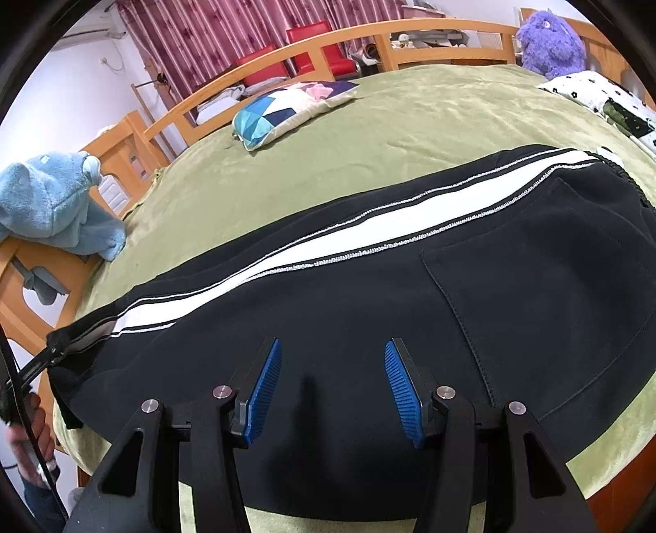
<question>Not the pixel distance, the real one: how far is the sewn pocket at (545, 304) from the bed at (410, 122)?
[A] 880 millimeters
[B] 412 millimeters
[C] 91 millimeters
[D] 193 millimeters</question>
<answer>[B]</answer>
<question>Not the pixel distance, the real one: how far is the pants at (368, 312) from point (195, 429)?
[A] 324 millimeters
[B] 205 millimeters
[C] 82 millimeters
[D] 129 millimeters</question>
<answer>[D]</answer>
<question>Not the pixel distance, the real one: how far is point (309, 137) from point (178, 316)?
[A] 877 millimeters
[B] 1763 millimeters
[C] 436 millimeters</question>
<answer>[C]</answer>
